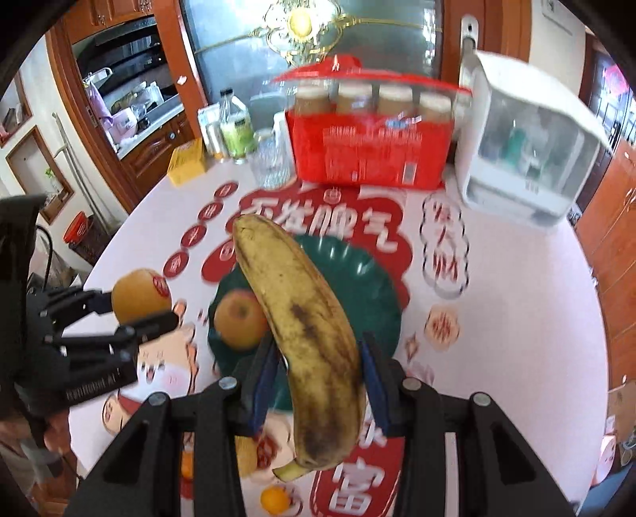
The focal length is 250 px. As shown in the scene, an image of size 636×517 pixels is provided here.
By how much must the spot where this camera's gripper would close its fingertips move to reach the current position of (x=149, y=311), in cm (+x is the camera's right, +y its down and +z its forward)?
(-12.3, -0.9, 1.3)

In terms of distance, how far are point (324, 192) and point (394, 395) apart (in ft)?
1.361

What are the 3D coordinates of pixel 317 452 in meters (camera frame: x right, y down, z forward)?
(-0.001, 0.083, 0.090)

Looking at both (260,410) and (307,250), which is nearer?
(260,410)

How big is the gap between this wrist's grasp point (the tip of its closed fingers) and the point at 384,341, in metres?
0.152

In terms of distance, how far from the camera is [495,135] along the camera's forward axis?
0.853 feet

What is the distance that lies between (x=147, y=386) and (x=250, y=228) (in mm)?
321

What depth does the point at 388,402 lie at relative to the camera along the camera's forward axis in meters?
0.071

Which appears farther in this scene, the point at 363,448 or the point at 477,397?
the point at 363,448

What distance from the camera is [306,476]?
0.652 ft

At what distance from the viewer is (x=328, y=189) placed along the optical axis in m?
0.445

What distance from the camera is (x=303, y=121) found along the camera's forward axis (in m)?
0.338

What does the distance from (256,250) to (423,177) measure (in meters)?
0.390

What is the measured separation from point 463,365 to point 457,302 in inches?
3.49

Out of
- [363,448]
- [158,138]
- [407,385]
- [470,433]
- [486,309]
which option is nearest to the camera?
[470,433]

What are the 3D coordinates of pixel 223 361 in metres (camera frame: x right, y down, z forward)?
(-0.114, 0.104, 0.259)

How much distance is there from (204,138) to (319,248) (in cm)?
51.2

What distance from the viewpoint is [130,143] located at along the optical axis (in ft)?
2.942

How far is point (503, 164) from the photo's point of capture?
0.283m

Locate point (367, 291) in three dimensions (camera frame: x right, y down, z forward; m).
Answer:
(0.060, 0.022, 0.298)

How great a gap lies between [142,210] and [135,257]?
0.585ft

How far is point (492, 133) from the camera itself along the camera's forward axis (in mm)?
261

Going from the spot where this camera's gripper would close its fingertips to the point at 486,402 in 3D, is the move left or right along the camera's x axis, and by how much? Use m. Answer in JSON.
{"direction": "right", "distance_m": 0.058}

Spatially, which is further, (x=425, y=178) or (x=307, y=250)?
(x=425, y=178)

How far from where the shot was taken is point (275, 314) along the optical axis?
103 millimetres

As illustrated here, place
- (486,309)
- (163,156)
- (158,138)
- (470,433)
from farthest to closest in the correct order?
(163,156), (158,138), (486,309), (470,433)

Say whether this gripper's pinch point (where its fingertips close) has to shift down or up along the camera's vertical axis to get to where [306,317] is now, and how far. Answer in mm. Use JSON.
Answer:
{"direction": "up", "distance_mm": 18}
